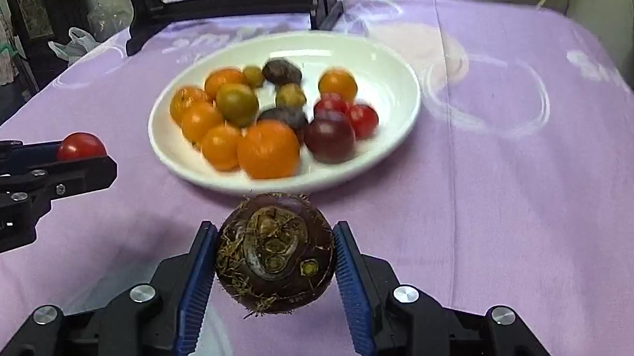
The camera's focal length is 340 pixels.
Moving at the same steady speed straight from the camera, which could the gripper reach last, the dark brown fruit at (275, 250) or the red tomato at (80, 146)?
=> The red tomato.
Moving a pointer leftward across the image, is the dark brown fruit at (275, 250) reached after the red tomato at (80, 146)?
=> No.
If the red tomato at (80, 146) were turned to face toward the dark brown fruit at (275, 250), which way would it face in the image, right or left?
=> Right.
A curtain is lowered over the photo from its top edge. Which of the dark brown fruit at (275, 250) or the red tomato at (80, 146) gets covered first?
=> The red tomato.
